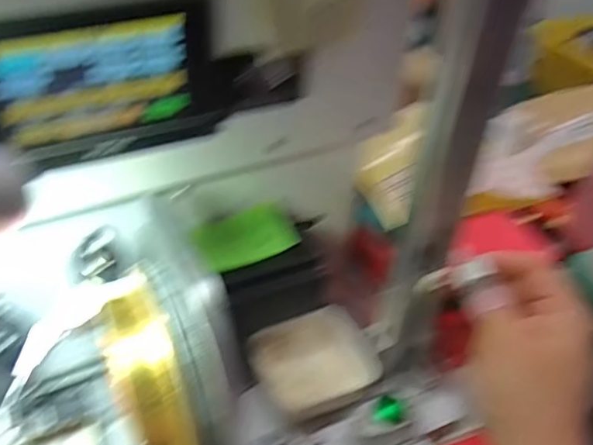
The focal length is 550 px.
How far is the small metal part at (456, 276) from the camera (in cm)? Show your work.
Opposite edges: (417, 291), (495, 265)
Physical span ~ 5.2 cm
Span in pixels = sqrt((495 - 417)**2 + (291 - 265)**2) = 82 px
Distance from the camera = focal length * physical span / span in pixels = 550 * 5.2 / 82 = 34.9 cm
